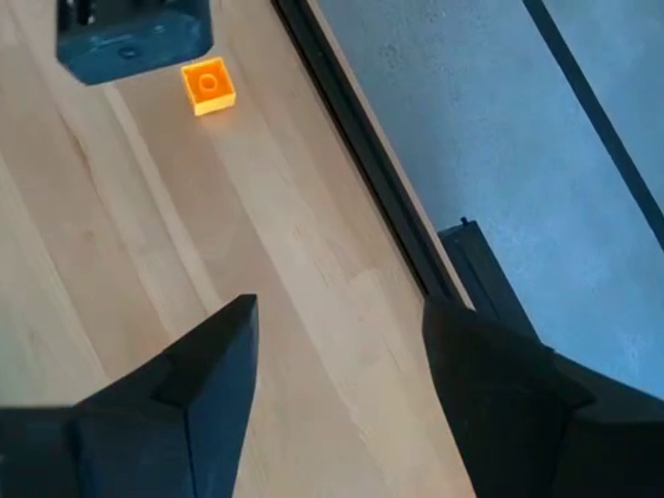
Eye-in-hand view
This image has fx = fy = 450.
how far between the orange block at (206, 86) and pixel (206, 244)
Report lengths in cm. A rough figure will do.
They're about 12cm apart.
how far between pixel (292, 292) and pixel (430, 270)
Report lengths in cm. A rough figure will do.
They're about 11cm apart.
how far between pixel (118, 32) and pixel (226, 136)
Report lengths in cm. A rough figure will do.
They're about 20cm apart.
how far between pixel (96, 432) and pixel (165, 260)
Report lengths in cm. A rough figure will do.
They're about 30cm apart.
